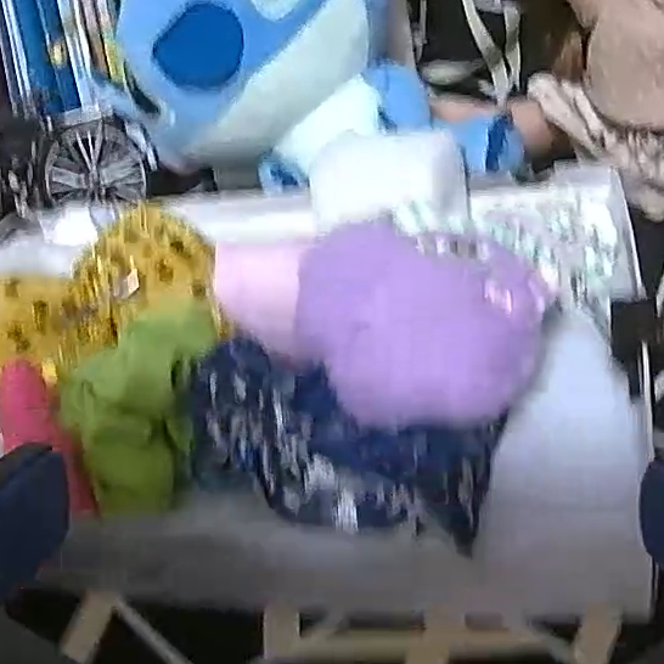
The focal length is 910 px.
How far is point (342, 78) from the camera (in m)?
0.42
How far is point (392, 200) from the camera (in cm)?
34.8
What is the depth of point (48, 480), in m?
0.12
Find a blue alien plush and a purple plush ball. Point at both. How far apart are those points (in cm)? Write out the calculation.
Blue alien plush: pixel (254, 22), depth ≈ 39.5 cm
Purple plush ball: pixel (417, 335), depth ≈ 24.5 cm
Difference in the image plane ≈ 13.7 cm
Depth difference = 39.5 − 24.5 = 15.0 cm
Distance = √(difference in the image plane² + depth difference²) = √(13.7² + 15.0²) = 20.3 cm
